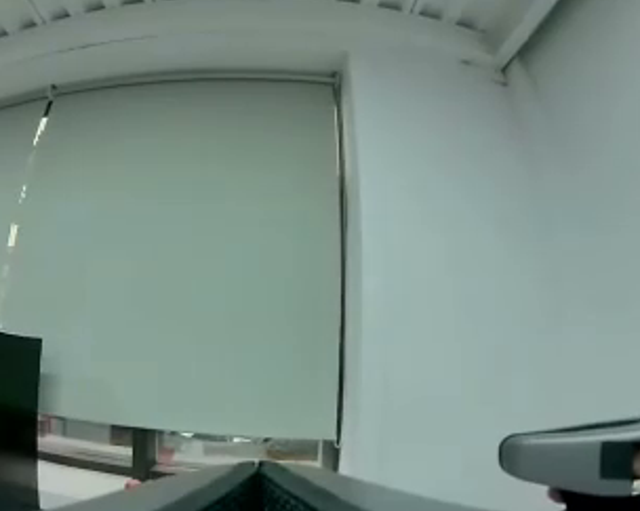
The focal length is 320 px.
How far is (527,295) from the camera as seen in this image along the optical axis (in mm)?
1427

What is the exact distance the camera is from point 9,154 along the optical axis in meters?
1.370

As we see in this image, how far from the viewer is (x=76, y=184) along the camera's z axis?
138.8 centimetres

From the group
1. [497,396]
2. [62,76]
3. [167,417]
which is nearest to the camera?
[167,417]

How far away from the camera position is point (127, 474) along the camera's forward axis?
42.90 inches

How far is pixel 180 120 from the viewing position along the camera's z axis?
5.226 ft

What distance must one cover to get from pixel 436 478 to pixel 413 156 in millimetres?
1420

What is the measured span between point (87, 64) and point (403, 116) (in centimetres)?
180.5

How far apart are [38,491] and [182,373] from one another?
83.7 centimetres

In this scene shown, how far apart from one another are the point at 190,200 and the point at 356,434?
1284 mm

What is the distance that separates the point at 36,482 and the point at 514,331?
2.198 meters

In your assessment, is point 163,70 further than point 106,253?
Yes

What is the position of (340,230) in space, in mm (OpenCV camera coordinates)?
(97, -122, 1550)

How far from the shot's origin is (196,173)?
1.513 metres

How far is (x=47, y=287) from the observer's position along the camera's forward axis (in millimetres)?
1205

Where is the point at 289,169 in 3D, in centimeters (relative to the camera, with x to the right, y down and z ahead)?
(-14.6, -43.7, 160.3)

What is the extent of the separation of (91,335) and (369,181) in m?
1.442

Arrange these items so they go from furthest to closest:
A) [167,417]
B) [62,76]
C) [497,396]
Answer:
[62,76], [497,396], [167,417]

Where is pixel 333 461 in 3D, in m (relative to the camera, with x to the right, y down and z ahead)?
(0.095, 0.963, 1.314)

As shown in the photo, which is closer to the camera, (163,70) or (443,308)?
(443,308)

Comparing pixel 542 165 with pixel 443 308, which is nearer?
pixel 443 308

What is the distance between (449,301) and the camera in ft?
4.364

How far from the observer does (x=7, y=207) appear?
1.277m
